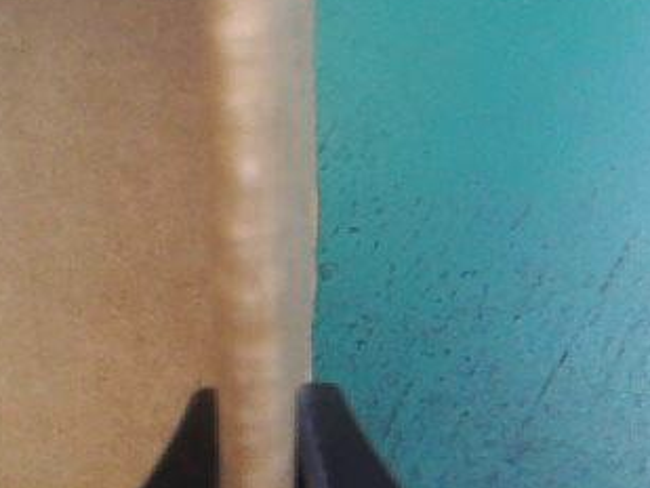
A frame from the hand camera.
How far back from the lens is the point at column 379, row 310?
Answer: I'd say 48.2 centimetres.
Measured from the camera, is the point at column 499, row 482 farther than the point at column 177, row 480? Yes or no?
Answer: yes
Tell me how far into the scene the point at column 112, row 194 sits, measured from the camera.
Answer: About 18.1 centimetres.
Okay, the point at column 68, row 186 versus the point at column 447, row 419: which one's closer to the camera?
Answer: The point at column 68, row 186 is the nearer one.
